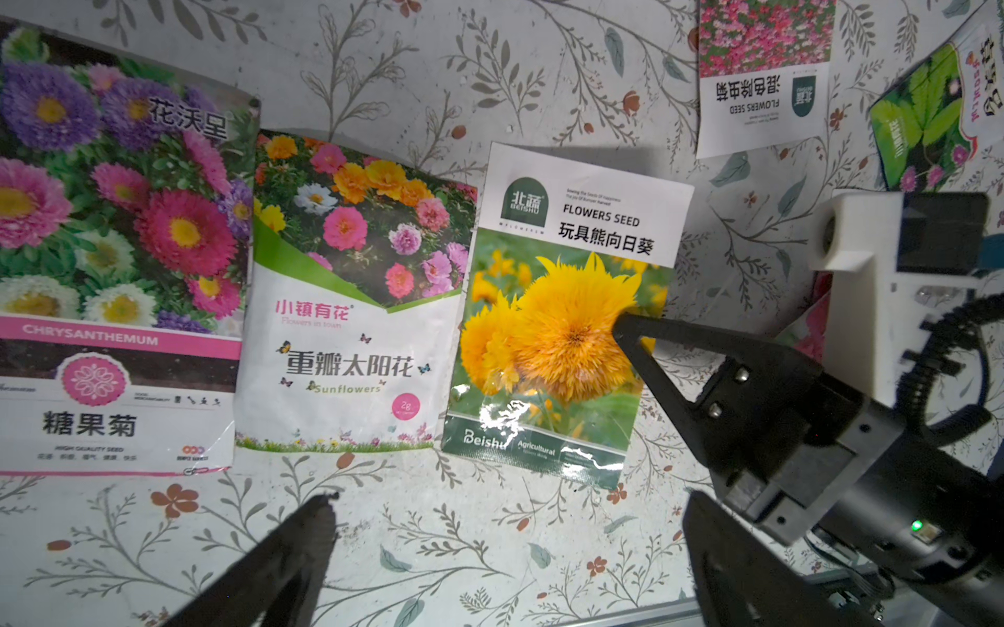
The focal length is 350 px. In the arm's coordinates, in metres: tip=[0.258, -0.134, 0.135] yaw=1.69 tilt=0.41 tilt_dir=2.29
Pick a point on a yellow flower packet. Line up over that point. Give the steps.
Yellow flower packet: at (560, 325)
Where the gripper would land: (431, 355)
Gap right in the image ~ 0.071 m
Gap up in the image ~ 0.017 m
Image right, in the arm's axes = (cos(yaw), sin(yaw)) = (cos(1.69), sin(1.69)) = (-0.119, 0.993)
Image up, in the arm's axes = (-sin(yaw), cos(yaw)) = (-0.993, -0.119)
Move = gap right * image right + gap up * image up = 0.071 * (-0.119, 0.993) + 0.017 * (-0.993, -0.119) = (-0.025, 0.068) m
Goal = tip + move = (0.258, -0.134) + (-0.025, 0.068) = (0.233, -0.066) m
Distance to move = sqrt((-0.025)**2 + 0.068**2) = 0.072 m
Already lined up (within 0.02 m)? 0.072 >= 0.02, so no
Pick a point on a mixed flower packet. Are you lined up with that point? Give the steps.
Mixed flower packet: at (353, 303)
Where the gripper would land: (431, 355)
Gap right in the image ~ -0.038 m
Gap up in the image ~ 0.032 m
Image right, in the arm's axes = (cos(yaw), sin(yaw)) = (cos(1.69), sin(1.69)) = (-0.119, 0.993)
Image up, in the arm's axes = (-sin(yaw), cos(yaw)) = (-0.993, -0.119)
Move = gap right * image right + gap up * image up = -0.038 * (-0.119, 0.993) + 0.032 * (-0.993, -0.119) = (-0.027, -0.042) m
Goal = tip + move = (0.258, -0.134) + (-0.027, -0.042) = (0.231, -0.176) m
Distance to move = sqrt((-0.027)**2 + (-0.042)**2) = 0.050 m
Lined up (within 0.02 m)? 0.050 >= 0.02, so no
